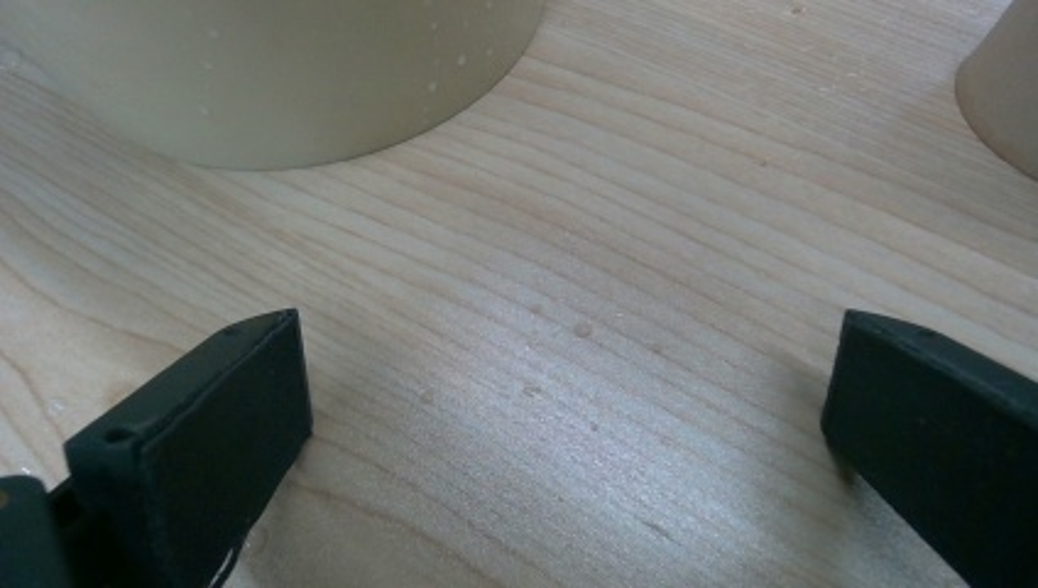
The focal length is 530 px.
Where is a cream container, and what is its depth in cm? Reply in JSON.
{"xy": [268, 74], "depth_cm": 10.0}
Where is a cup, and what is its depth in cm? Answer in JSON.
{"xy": [1002, 84], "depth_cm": 12.1}
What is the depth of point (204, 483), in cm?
6.0
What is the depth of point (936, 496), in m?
0.067
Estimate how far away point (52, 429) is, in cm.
10.0
